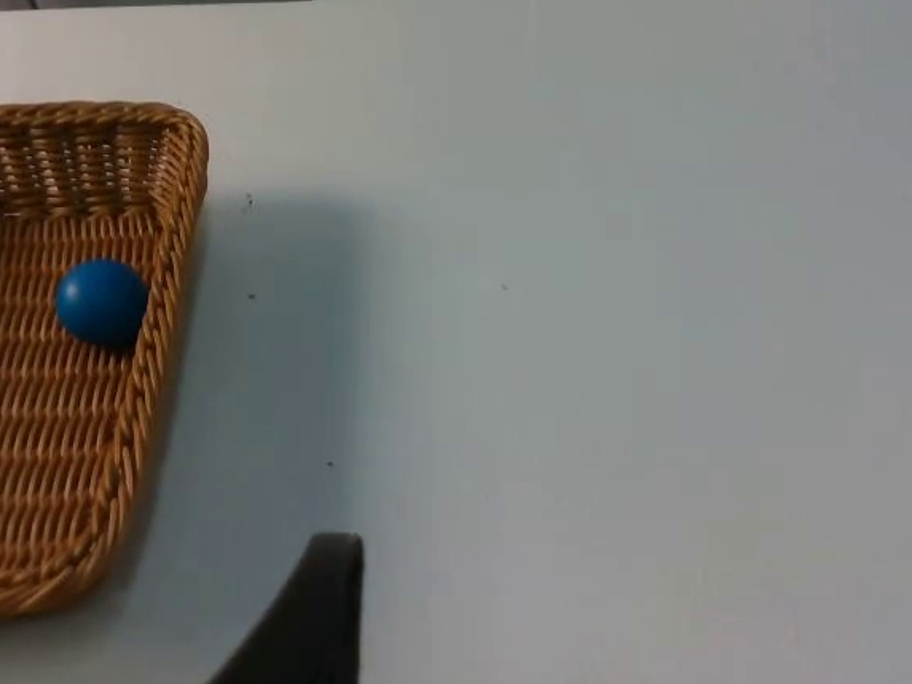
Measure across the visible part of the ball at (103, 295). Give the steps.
Actual span ~ 4.3 cm
Opposite edges: (86, 343), (116, 262)
Apparent span = sqrt((116 - 86)**2 + (343 - 262)**2) = 86 px
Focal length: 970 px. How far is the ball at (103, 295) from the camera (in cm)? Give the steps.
Distance from the camera = focal length * actual span / apparent span = 970 * 4.3 / 86 = 48.5 cm
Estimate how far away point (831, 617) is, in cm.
40.7
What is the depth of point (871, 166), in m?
0.597
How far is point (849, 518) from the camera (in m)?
0.437
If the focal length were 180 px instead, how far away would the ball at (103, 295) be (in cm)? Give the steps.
Distance from the camera = focal length * actual span / apparent span = 180 * 4.3 / 86 = 9.0 cm
